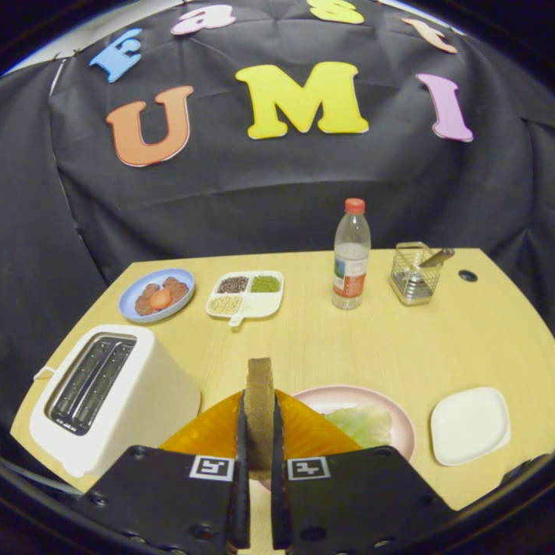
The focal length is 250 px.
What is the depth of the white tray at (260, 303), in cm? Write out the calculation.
Real size ≈ 16.4 cm
Edge pixels: (207, 299), (281, 299)
Size in pixels = 281 − 207 = 74 px
Depth = focal length × real size ÷ size in pixels = 250 × 16.4 ÷ 74 = 55.4 cm
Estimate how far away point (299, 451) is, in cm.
7.7
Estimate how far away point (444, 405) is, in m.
0.242
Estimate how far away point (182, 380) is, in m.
0.281
